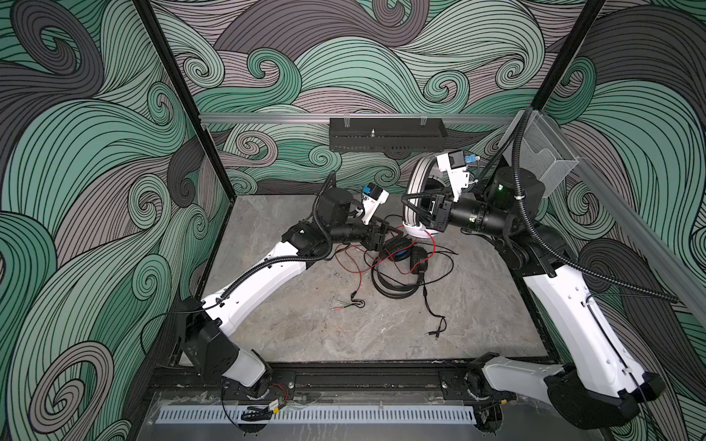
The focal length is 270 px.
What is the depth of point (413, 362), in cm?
81.7
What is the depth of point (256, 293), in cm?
45.3
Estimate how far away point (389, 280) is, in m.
0.970
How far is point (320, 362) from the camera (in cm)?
81.4
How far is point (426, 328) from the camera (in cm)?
86.0
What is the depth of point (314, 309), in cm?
89.7
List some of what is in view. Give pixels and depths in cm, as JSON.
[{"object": "black base rail", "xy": [404, 377], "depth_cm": 76.6}]
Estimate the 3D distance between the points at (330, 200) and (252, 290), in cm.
21.6
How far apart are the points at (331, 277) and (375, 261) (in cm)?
17.4
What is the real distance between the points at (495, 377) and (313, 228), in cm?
53.4
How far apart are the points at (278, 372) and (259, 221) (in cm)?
60.5
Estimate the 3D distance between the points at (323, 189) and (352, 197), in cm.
6.2
